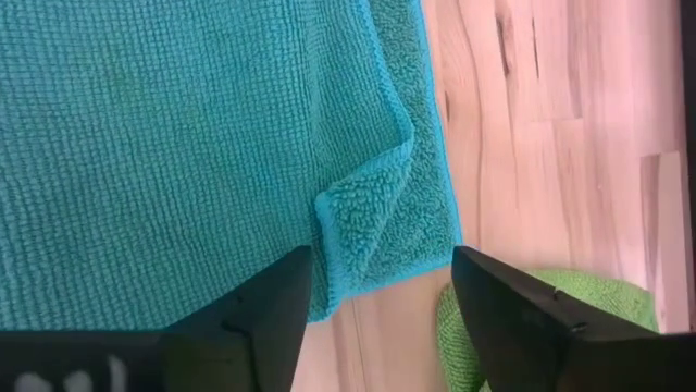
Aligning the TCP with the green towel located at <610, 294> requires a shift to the right.
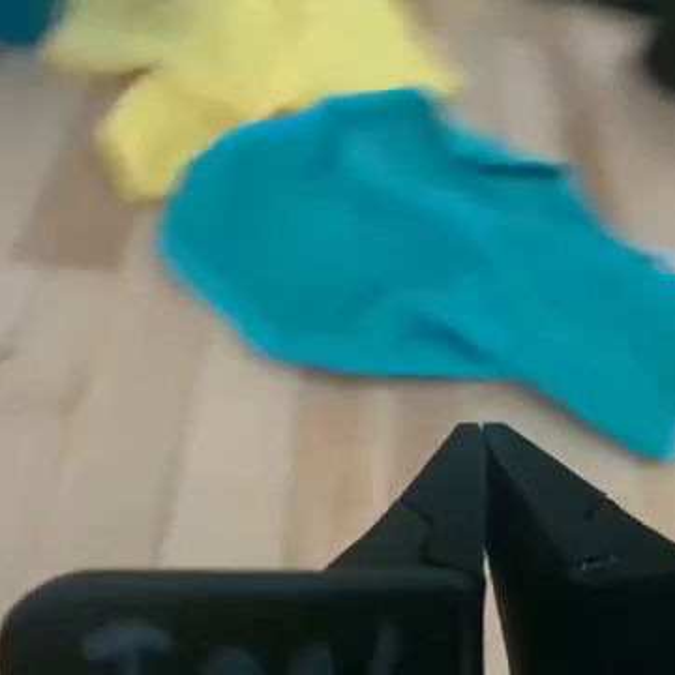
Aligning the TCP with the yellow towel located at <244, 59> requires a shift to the left.
